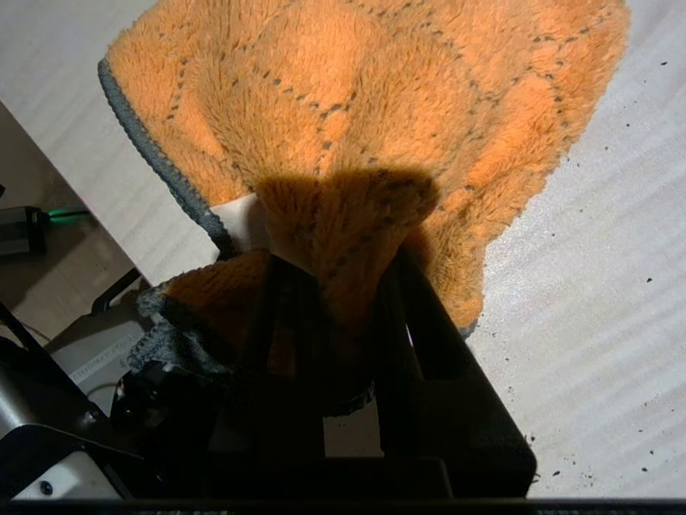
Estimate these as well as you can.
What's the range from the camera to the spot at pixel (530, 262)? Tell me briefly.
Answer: The spot at pixel (530, 262) has a depth from the camera of 191 mm.
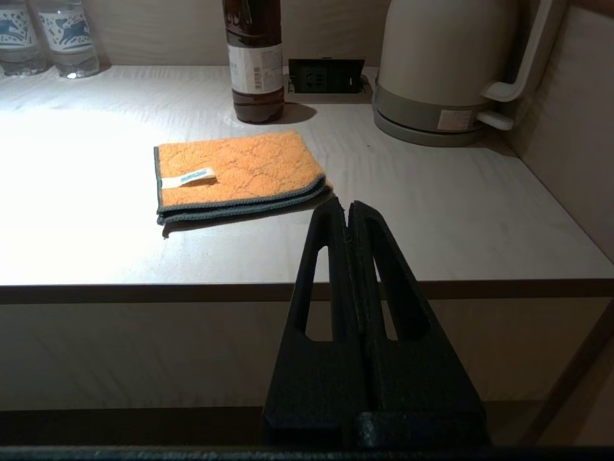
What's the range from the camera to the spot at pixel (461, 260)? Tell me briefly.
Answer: The spot at pixel (461, 260) has a depth from the camera of 317 mm.
